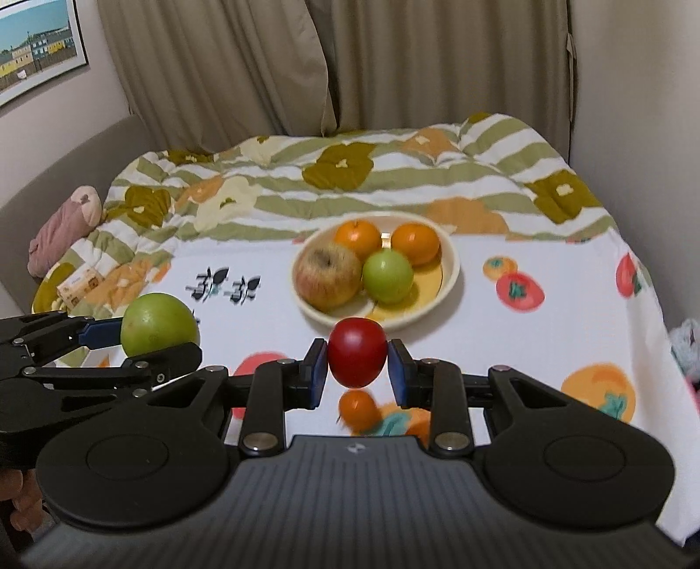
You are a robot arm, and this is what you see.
The small box at pixel (81, 287) is the destination. Which way should the cream bowl at pixel (451, 272) be pushed: left or right?
1: right 2: left
Answer: 2
Vertical direction only, in the image: which way is the loose orange at pixel (359, 409) from the cream bowl at pixel (451, 272), up or down?
1: up 2: down
Answer: 2
From where the camera sits, is the small red fruit at pixel (358, 352) closer or farther than the loose orange at pixel (359, 409)?
1: closer 2: farther
Answer: 1
Vertical direction only, in the image: which way is the small box at pixel (81, 287) from the loose orange at pixel (359, 409), up or down?
1: up 2: down
Answer: 1
The small box at pixel (81, 287) is fixed in place; which horizontal direction should the small red fruit at pixel (358, 352) be shifted to reach it?
1: left 2: right
Answer: 1
